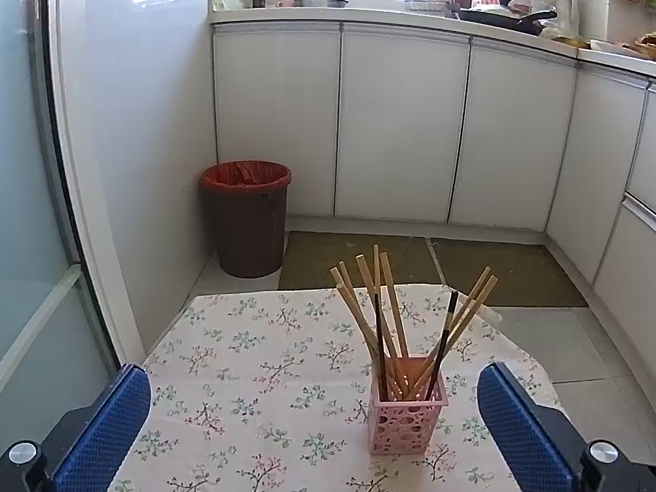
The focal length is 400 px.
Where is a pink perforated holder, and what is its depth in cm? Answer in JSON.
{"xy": [406, 415], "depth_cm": 39.2}
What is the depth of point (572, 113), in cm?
112.5
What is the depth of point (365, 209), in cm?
138.7
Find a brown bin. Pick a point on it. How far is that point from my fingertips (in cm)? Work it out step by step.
Where the fingertips would meet: pixel (315, 361), depth ≈ 13.1 cm
Brown bin: pixel (246, 219), depth ≈ 110.4 cm
Ahead = object depth - fingertip depth = 110.4 - 13.1 = 97.3 cm
Right of the fingertips ≈ -19.2 cm
Down from the fingertips ≈ -13.8 cm
Distance = sqrt(ahead^2 + right^2 + down^2) = sqrt(97.3^2 + (-19.2)^2 + (-13.8)^2) = 100.1 cm
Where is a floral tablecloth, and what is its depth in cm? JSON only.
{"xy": [251, 484], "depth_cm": 39.2}
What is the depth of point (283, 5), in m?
1.418
